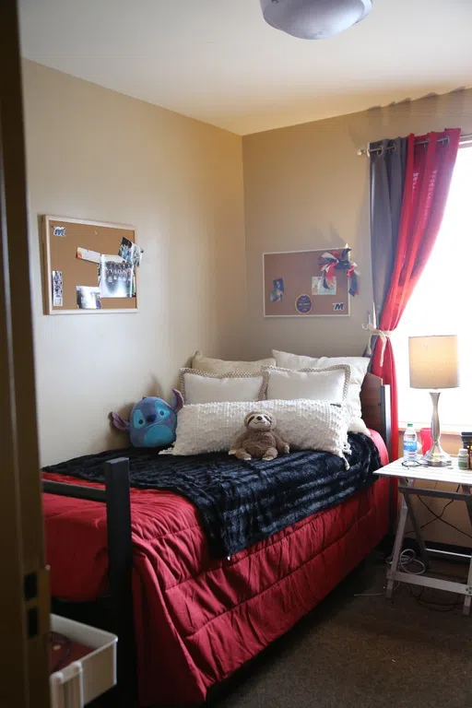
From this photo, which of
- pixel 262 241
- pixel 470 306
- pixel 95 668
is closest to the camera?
pixel 95 668

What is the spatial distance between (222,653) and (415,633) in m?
0.97

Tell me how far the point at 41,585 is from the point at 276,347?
3507 millimetres

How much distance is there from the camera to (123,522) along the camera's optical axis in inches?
78.6

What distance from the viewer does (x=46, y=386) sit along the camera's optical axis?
3059 millimetres

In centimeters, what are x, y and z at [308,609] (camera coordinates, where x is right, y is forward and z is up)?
(30, 276, -106)

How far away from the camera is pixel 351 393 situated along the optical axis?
3535 mm

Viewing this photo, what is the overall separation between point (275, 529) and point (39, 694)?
187cm

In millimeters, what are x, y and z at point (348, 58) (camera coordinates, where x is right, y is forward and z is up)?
(513, 3039, 1342)

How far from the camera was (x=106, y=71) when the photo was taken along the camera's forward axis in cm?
316

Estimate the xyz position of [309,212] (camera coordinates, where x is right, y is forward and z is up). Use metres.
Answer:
(0.44, 4.05, 0.86)

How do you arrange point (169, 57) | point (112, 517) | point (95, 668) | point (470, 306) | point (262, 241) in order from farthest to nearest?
point (262, 241) > point (470, 306) > point (169, 57) > point (112, 517) > point (95, 668)

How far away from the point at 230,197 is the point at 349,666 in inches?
111

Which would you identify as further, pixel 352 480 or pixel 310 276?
pixel 310 276

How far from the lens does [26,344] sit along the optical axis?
2.46 feet

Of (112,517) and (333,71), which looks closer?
(112,517)

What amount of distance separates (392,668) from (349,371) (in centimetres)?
147

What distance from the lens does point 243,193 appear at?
433 centimetres

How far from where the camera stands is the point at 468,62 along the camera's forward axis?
313 cm

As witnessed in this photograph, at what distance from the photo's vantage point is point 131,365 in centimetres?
355

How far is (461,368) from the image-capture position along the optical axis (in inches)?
127

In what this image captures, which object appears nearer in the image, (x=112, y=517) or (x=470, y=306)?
(x=112, y=517)

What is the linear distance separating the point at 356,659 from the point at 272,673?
339 millimetres
